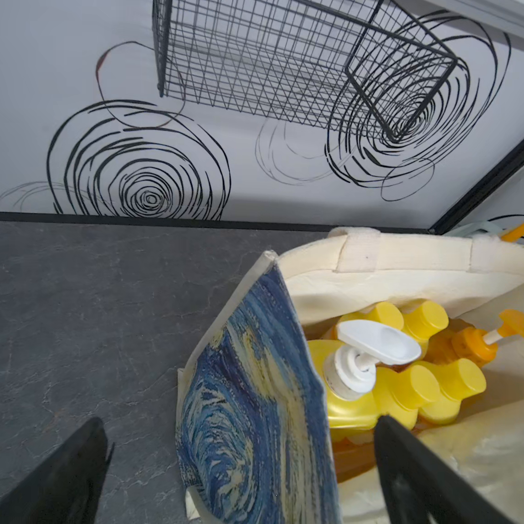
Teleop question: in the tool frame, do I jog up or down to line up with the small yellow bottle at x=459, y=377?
down
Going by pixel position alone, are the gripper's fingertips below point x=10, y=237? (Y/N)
Y.
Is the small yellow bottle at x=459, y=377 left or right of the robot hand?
right
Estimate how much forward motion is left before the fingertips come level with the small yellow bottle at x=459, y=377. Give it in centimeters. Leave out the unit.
12.6
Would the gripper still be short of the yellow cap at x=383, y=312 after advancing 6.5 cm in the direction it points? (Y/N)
Y.
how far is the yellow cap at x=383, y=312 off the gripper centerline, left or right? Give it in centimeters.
13.0 right
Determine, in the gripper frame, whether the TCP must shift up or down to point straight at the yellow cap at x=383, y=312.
down
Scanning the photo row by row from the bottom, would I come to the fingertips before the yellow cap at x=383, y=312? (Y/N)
Y.
